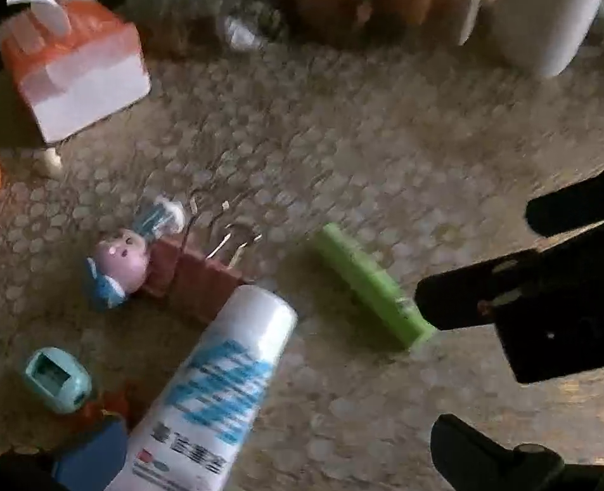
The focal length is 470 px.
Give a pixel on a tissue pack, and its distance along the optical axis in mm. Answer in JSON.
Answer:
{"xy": [75, 61], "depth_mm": 284}

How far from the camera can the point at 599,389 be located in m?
0.219

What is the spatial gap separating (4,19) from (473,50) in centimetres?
142.8

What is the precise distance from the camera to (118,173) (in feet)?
0.983

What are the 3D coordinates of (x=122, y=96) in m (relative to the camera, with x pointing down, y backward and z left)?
(-0.116, -0.329, 0.133)

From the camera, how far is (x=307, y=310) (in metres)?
0.244

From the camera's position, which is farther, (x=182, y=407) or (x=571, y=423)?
(x=571, y=423)

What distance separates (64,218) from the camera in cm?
27.8

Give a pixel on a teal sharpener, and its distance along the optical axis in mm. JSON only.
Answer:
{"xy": [56, 377], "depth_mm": 202}

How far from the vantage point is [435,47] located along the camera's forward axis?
0.400 metres

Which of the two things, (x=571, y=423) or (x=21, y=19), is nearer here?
(x=571, y=423)

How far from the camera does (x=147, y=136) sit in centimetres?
32.0

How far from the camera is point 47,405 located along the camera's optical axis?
0.196 metres

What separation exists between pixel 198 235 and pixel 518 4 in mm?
331

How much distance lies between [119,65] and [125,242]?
0.514 ft

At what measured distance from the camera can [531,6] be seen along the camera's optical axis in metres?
0.334

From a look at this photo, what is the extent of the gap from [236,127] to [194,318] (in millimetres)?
150

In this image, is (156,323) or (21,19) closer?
(156,323)

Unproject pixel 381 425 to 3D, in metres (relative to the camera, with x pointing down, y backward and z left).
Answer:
(0.083, -0.209, -0.038)
